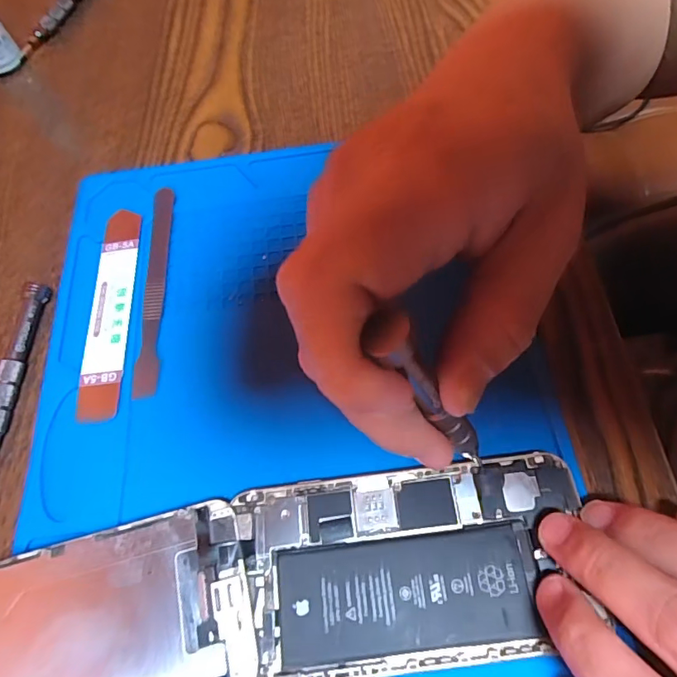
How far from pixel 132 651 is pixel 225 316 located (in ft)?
0.444

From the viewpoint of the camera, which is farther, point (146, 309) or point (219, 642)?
point (146, 309)

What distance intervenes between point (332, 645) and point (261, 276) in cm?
16.0

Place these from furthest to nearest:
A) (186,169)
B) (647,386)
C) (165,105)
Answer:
(647,386) → (165,105) → (186,169)

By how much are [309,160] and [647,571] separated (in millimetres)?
242

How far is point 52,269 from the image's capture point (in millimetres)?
256

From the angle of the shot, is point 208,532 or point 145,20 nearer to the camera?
point 208,532

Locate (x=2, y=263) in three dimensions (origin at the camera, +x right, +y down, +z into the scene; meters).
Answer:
(-0.182, -0.041, 0.260)

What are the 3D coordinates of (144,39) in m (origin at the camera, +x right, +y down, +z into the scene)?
(-0.138, -0.213, 0.330)

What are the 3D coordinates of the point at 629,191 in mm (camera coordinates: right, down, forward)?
(395, -200, 616)

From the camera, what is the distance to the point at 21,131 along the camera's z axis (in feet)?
1.001

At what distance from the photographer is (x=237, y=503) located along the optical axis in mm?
190

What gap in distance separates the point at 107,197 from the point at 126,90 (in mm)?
95

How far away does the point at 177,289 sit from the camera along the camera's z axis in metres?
0.240

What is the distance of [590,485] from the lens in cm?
18.6

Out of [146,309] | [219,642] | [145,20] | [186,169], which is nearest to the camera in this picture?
[219,642]

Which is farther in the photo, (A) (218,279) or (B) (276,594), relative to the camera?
(A) (218,279)

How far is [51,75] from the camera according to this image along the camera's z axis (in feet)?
1.076

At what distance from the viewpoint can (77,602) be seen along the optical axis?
0.176m

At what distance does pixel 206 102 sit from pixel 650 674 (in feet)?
1.121

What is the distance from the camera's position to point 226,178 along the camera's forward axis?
26.8 centimetres

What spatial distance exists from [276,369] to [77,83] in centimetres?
26.6

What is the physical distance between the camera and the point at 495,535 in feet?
0.584
